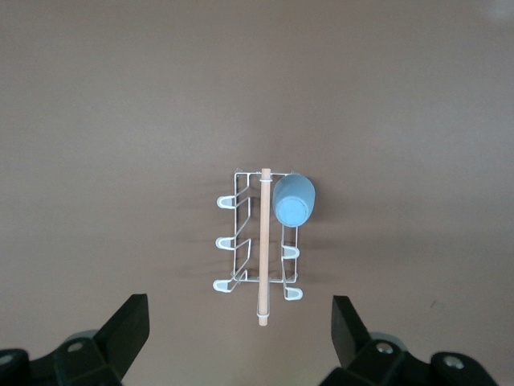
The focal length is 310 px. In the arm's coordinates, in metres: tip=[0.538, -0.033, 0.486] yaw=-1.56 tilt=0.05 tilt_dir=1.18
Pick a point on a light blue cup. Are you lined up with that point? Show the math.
Light blue cup: pixel (293, 192)
Going straight down, the gripper lands at: (262, 223)
Error right in the picture ≈ 0.048 m
Error up in the picture ≈ 0.043 m
Picture right, in the arm's axes = (cos(yaw), sin(yaw)) = (cos(-1.56), sin(-1.56)) = (0.011, -1.000)
Picture up, in the arm's axes = (-sin(yaw), cos(yaw)) = (1.000, 0.011)
Move = error right · picture right + error up · picture up = 0.048 · (0.011, -1.000) + 0.043 · (1.000, 0.011) = (0.044, -0.048) m
Target = tip + move = (0.538, -0.033) + (0.044, -0.048) = (0.582, -0.081) m
Length of the move = √(0.044² + (-0.048)²) = 0.065 m
Lined up (within 0.02 m)? 0.065 ≥ 0.02, so no
